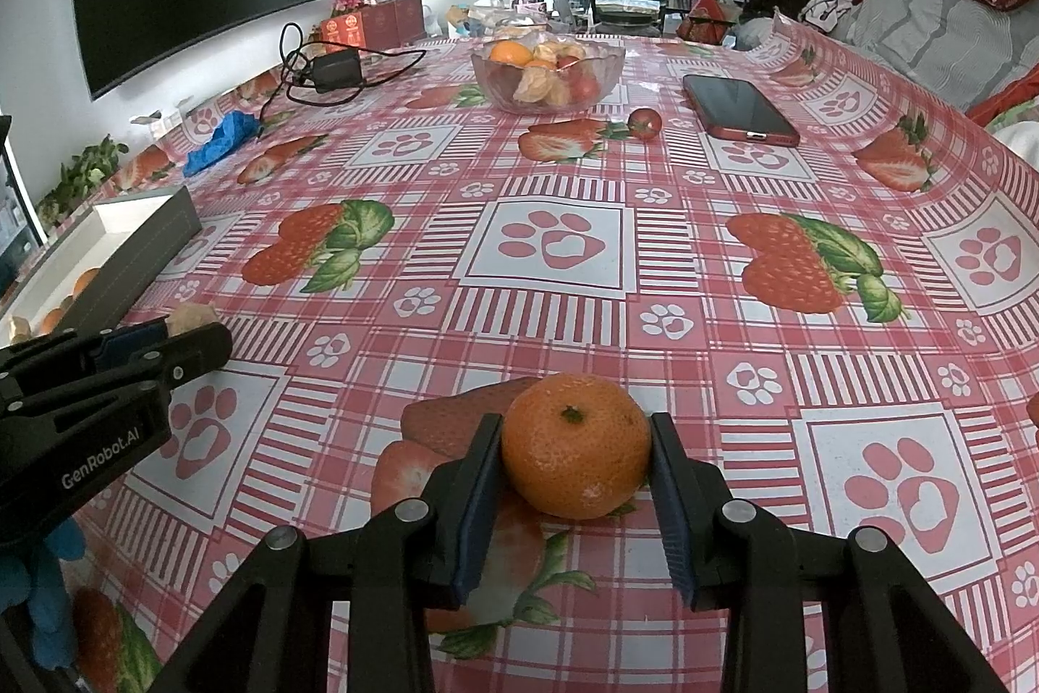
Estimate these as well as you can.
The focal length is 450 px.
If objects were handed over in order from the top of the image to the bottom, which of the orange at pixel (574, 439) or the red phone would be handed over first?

the red phone

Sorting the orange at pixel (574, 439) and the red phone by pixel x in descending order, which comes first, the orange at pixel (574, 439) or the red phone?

the red phone

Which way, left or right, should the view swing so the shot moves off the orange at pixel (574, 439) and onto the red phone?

right

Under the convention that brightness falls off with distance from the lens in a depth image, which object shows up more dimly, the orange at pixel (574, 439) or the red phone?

the red phone

